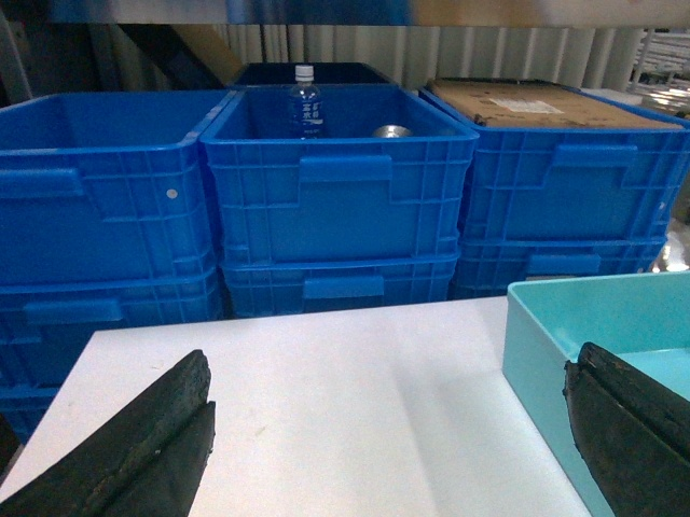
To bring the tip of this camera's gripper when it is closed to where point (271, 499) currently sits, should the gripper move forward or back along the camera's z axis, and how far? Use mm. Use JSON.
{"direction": "forward", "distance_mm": 238}

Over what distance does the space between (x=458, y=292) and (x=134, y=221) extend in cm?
44.8

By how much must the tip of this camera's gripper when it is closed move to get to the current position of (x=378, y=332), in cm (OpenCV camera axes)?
(2.4, 5.2, 41.8)

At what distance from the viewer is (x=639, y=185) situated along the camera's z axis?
23.08 inches

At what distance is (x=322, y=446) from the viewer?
1.248 ft

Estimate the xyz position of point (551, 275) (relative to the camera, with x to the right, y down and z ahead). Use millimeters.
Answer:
(297, 8, 643)

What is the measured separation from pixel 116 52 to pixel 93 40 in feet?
0.170

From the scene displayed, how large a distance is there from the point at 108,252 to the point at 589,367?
1.669 feet

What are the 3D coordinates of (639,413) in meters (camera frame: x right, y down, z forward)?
(0.055, 0.027, 0.081)

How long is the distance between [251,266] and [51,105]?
1.612 ft

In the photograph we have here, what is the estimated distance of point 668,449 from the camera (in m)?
0.076

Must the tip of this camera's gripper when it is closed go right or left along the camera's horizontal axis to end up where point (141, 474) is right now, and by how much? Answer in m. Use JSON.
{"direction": "left", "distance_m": 0.043}

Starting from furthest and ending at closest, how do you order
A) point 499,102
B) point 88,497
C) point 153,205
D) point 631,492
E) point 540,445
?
point 499,102, point 153,205, point 540,445, point 631,492, point 88,497

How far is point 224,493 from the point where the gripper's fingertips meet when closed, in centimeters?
30.6

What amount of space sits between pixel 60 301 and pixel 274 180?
0.288 metres

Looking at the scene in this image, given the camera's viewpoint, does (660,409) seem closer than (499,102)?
Yes

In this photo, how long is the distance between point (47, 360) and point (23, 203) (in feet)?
0.727

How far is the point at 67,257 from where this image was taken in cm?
48.5

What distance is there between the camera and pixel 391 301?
0.594 meters

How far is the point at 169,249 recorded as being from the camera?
0.490 meters

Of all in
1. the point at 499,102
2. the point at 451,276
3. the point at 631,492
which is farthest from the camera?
the point at 499,102

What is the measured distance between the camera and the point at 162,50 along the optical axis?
1146 millimetres

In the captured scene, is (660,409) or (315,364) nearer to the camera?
(660,409)

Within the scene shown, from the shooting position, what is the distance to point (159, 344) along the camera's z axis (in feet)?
1.636

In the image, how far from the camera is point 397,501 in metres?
0.335

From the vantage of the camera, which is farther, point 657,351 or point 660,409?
point 657,351

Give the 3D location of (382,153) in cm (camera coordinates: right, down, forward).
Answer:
(3.5, -13.1, 48.9)
